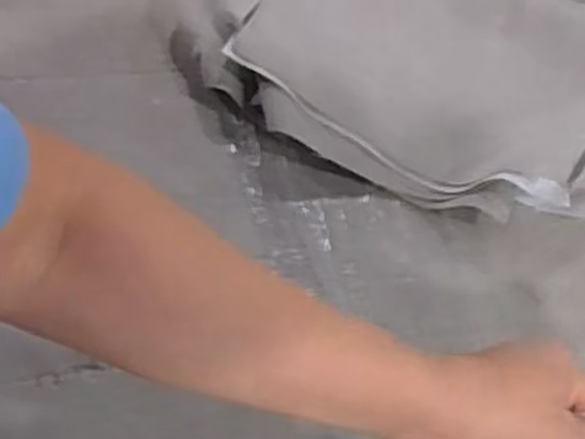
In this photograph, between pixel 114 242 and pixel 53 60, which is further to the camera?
pixel 53 60

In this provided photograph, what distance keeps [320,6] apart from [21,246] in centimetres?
53.8

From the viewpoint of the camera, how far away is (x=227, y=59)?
79.2 cm

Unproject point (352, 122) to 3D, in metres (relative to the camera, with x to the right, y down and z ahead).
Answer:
(0.057, -0.093, 0.812)

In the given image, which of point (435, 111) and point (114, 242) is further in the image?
point (435, 111)

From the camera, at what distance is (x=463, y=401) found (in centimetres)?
44.4

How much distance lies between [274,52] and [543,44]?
0.276 meters

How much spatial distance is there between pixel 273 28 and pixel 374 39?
108 mm

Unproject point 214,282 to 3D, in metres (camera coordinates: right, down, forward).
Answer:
(-0.039, 0.032, 0.427)

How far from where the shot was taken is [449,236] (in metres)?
0.793

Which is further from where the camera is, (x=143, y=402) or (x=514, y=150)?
(x=514, y=150)

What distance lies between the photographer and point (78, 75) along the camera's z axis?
838 millimetres

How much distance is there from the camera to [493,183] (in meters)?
0.781

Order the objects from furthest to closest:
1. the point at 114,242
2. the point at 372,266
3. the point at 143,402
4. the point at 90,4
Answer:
the point at 90,4 → the point at 372,266 → the point at 143,402 → the point at 114,242

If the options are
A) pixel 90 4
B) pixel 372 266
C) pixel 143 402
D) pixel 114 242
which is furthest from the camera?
pixel 90 4

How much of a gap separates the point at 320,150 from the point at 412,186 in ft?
0.304

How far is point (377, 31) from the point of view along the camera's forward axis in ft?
2.874

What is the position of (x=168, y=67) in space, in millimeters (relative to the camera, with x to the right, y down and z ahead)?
(-124, -153, 838)

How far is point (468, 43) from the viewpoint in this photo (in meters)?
0.875

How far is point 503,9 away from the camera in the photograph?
0.890 metres

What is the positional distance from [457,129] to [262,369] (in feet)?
1.497

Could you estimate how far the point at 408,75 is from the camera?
854mm

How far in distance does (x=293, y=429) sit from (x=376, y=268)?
175 mm
